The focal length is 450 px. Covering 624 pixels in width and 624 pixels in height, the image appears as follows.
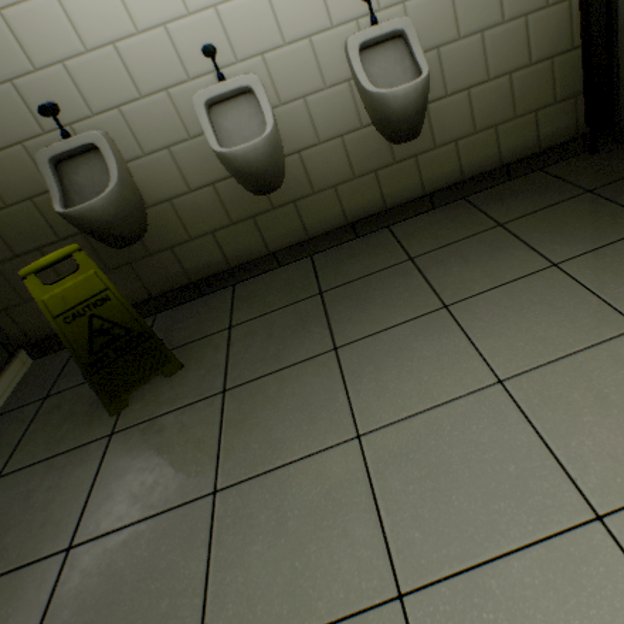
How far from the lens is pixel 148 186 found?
8.18 ft

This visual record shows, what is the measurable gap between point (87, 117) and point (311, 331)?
5.00 ft

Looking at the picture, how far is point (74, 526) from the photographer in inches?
65.9

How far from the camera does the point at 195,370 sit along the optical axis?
219cm

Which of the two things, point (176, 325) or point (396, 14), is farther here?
point (176, 325)

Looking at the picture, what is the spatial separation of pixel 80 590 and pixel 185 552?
1.07 feet

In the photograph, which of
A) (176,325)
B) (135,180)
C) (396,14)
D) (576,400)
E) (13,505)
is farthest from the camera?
(176,325)

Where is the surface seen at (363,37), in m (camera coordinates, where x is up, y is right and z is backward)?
(1.34, 0.26, -2.13)

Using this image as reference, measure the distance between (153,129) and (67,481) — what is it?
165 centimetres

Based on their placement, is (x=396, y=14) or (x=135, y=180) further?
(x=135, y=180)

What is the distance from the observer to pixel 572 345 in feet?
4.78

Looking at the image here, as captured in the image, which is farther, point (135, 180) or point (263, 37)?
point (135, 180)

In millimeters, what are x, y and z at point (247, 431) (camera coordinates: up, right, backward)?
(-435, -226, -1725)

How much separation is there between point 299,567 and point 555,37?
2750mm

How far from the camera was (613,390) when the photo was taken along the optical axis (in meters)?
1.27

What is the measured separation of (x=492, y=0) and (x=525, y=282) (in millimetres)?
1516

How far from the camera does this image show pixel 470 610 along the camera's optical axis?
99 cm

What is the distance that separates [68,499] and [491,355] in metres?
1.62

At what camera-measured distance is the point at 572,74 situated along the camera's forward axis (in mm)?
2372

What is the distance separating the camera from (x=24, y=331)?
9.39ft

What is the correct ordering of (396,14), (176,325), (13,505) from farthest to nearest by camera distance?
(176,325), (396,14), (13,505)

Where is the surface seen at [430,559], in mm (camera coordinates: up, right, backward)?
(-599, 293, -1111)

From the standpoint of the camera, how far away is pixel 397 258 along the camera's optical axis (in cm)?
236
